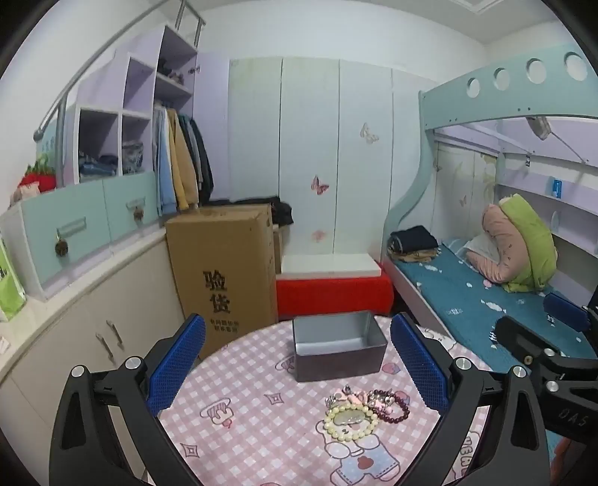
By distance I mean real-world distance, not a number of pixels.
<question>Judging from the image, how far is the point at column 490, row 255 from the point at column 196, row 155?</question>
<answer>About 1.99 m</answer>
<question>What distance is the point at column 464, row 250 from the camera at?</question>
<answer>About 1.41 m</answer>
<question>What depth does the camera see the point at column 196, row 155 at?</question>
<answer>About 1.21 m</answer>
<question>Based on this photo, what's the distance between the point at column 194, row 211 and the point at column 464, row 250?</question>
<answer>About 1.82 m</answer>
